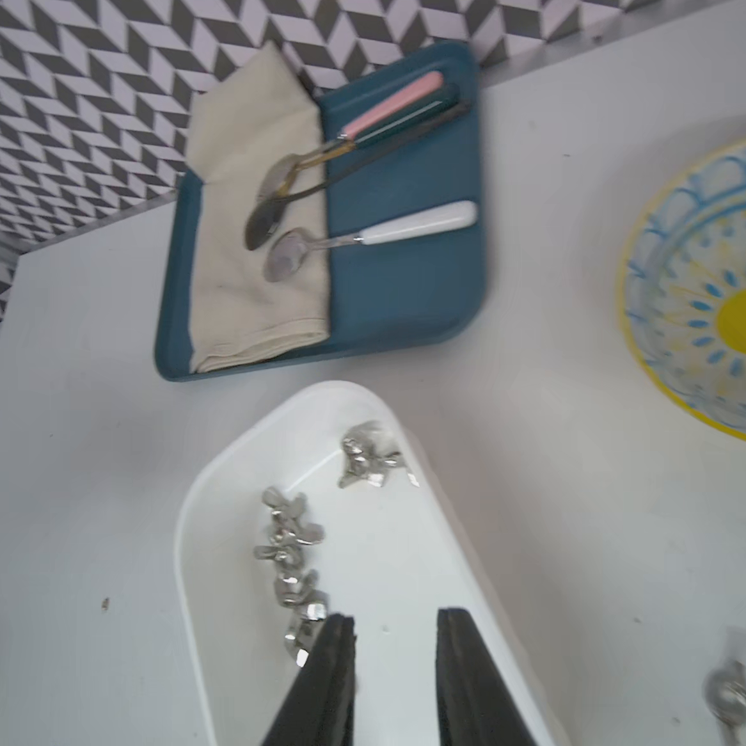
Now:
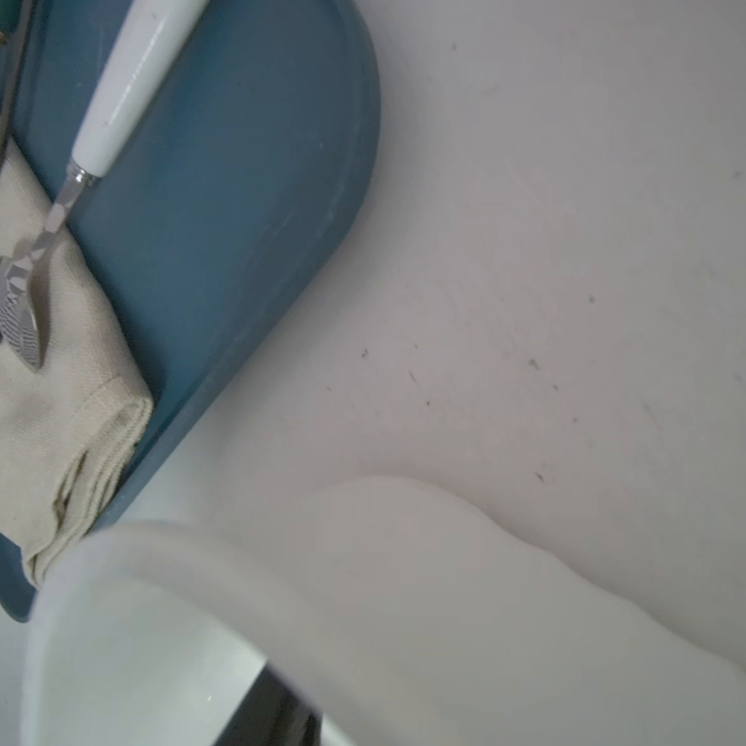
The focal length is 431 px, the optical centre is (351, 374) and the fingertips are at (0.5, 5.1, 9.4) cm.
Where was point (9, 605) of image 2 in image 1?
[160, 366]
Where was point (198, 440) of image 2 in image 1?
[336, 363]
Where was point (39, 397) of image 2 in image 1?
[264, 292]
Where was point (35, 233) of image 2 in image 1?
[315, 235]
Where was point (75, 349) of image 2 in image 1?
[306, 293]
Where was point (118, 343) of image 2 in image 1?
[326, 305]
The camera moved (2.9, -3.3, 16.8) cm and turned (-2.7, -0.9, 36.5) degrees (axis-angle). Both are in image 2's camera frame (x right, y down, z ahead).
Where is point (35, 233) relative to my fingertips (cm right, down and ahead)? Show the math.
Same point in image 1: (315, 235)
Lens distortion: small
With the camera's turn undone = (315, 235) rotated by (2.7, 0.9, -36.5) degrees = (238, 261)
Parallax in x = 238 - 35 = 203 px
Pixels from centre = 238 - 351 = -113 px
Depth = (focal length * move right - pixels from centre * move ahead) / parallax = (431 * 2.9 - (-113) * 16.8) / 203 = (1249.9 - (-1898.4)) / 203 = 3148.3 / 203 = 15.5 cm
Right of the camera: about -11.4 cm
Down from the camera: about -4.8 cm
From the fingertips = (right, down, depth) - fingertips = (-11.4, -4.8, 15.5) - (0.5, 5.1, 9.4) = (-11.9, -9.9, 6.1) cm
If I closed now, would that point be between the fingertips? no
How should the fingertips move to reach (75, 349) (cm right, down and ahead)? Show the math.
Same point in image 1: (306, 293)
Lens distortion: small
With the camera's turn undone = (306, 293) rotated by (2.7, 0.9, -36.5) degrees = (266, 314)
Parallax in x = 266 - 75 = 191 px
Pixels from centre = 266 - 351 = -85 px
Depth = (focal length * move right - pixels from centre * move ahead) / parallax = (431 * 2.9 - (-85) * 16.8) / 191 = (1249.9 - (-1428)) / 191 = 2677.9 / 191 = 14.0 cm
Right of the camera = (x - centre x) * depth / focal length = (75 - 351) * 14.0 / 431 = -9.0 cm
Down from the camera = (y - centre y) * depth / focal length = (349 - 374) * 14.0 / 431 = -0.8 cm
From the fingertips = (right, down, depth) - fingertips = (-9.0, -0.8, 14.0) - (0.5, 5.1, 9.4) = (-9.5, -5.9, 4.6) cm
If I closed now, would that point be between the fingertips? no
